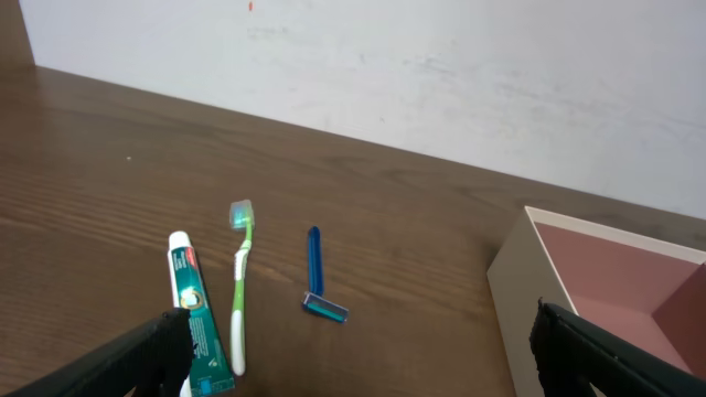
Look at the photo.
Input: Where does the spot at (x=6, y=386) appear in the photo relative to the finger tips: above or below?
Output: below
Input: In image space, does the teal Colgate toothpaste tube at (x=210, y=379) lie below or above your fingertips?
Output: below
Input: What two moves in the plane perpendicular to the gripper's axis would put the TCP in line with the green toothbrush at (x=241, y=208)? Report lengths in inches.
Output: left 4.7 inches, then down 4.0 inches
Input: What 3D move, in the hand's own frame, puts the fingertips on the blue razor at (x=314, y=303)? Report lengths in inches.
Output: left 1.3 inches, then down 5.5 inches, then forward 6.3 inches
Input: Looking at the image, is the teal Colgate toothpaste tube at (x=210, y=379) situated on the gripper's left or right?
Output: left
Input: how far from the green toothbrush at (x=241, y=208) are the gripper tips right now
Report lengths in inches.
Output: 11.9 inches
